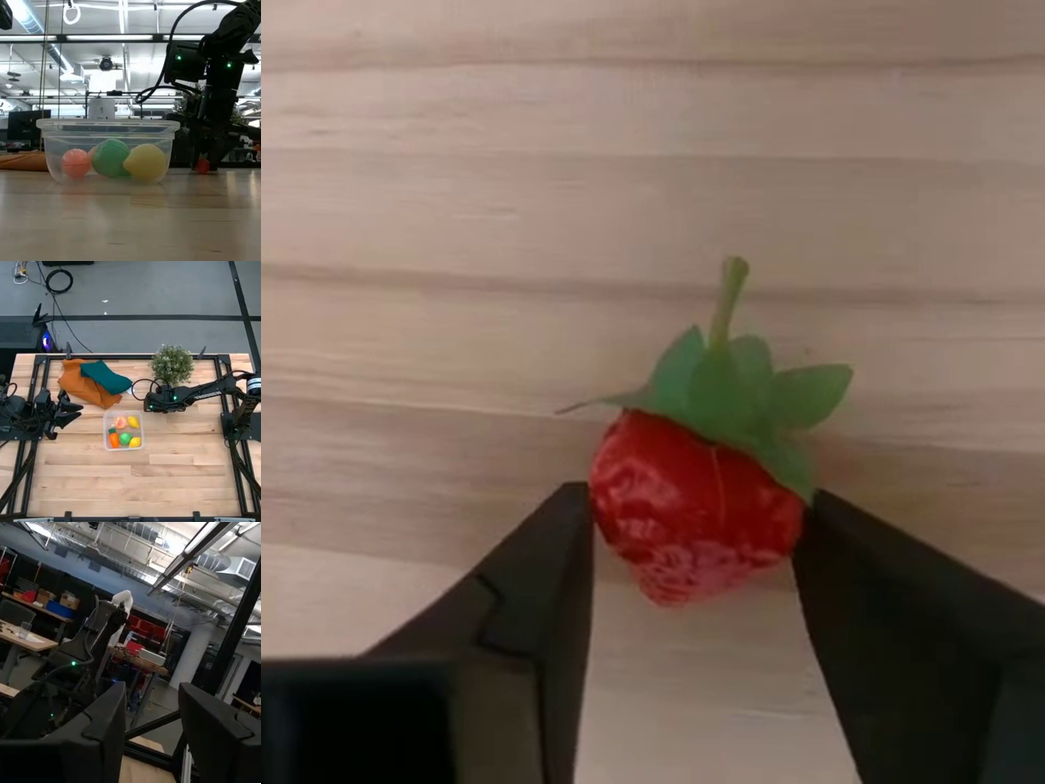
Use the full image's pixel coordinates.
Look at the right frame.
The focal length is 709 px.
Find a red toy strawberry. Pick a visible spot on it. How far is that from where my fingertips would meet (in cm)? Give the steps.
Where the fingertips would meet: at (686, 519), depth ~ 10.9 cm
Red toy strawberry: at (693, 502), depth ~ 9.4 cm
Ahead = object depth - fingertip depth = 9.4 - 10.9 = -1.5 cm
Right of the fingertips ~ -0.1 cm
Down from the fingertips ~ -0.5 cm
Straight-line distance = sqrt(ahead**2 + right**2 + down**2) = sqrt((-1.5)**2 + (-0.1)**2 + (-0.5)**2) = 1.6 cm
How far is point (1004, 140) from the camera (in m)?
0.116
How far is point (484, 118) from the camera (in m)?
0.129
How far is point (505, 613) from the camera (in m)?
0.066
